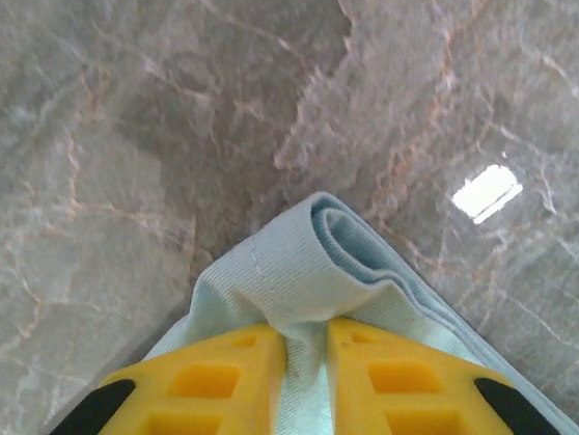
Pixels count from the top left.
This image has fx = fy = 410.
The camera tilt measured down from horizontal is 67°.
